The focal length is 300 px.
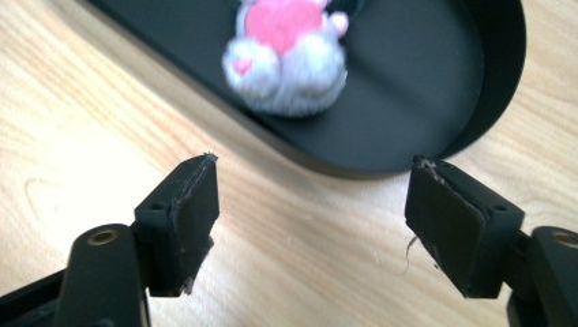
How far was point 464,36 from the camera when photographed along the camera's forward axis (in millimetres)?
176

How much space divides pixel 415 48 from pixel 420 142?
0.058 meters

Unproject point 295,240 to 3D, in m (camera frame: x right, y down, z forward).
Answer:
(0.003, 0.040, 0.155)

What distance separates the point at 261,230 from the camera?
15.5 cm

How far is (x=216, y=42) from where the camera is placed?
0.172m

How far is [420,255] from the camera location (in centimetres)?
15.5

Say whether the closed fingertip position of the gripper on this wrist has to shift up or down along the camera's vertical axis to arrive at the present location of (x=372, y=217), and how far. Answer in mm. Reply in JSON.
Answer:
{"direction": "down", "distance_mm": 22}

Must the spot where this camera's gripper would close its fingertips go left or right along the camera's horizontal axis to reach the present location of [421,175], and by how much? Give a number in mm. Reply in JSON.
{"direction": "right", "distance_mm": 32}

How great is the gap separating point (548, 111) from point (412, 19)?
0.095 meters

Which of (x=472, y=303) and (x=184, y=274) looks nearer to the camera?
(x=184, y=274)

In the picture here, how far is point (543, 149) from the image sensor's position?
0.167 meters

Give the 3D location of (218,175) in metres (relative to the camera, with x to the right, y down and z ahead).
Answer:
(-0.037, 0.006, 0.159)

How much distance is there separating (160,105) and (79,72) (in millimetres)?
51

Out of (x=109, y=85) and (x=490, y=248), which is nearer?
(x=490, y=248)

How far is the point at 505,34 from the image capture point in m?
0.157

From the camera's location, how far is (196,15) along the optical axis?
176 millimetres

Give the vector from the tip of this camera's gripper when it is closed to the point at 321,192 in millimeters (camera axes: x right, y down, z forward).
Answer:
(9, 9, 47)

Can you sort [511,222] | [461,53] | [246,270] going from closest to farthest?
[511,222]
[246,270]
[461,53]

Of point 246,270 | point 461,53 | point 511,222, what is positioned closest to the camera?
point 511,222

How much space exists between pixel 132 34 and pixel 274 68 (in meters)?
0.107

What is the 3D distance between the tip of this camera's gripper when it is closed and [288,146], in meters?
0.030

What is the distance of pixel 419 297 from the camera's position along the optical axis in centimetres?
15.1

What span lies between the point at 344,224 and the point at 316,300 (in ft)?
0.134

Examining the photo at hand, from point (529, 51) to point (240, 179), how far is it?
18.9 centimetres

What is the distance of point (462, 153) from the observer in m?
0.165

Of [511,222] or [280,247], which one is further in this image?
[280,247]

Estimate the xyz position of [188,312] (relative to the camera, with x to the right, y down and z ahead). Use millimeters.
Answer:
(-50, 74, 147)
